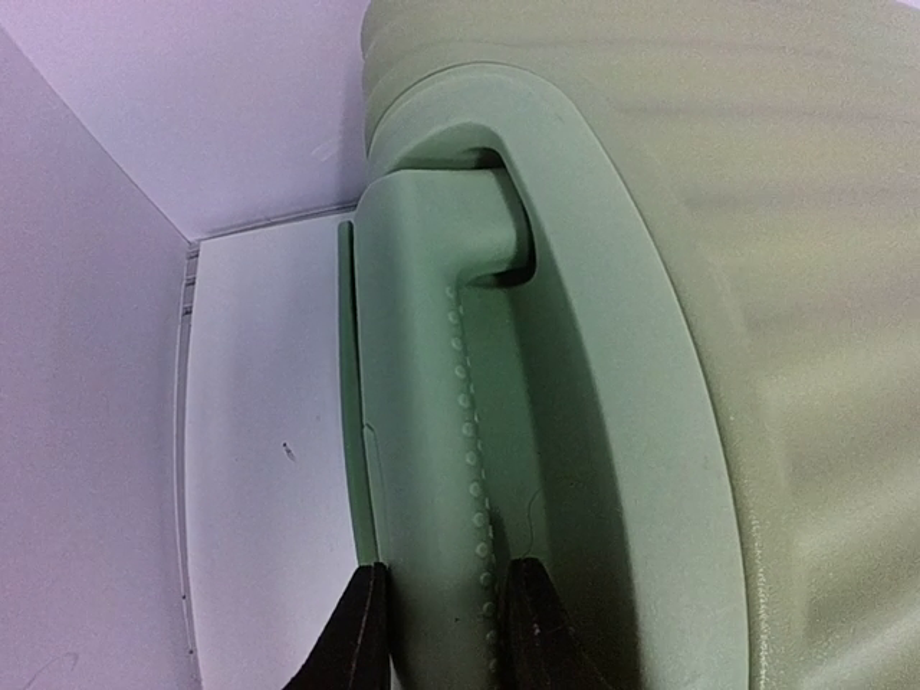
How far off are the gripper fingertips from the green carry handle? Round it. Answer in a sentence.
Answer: Measured at the fingertips, my distance to the green carry handle is 3 inches.
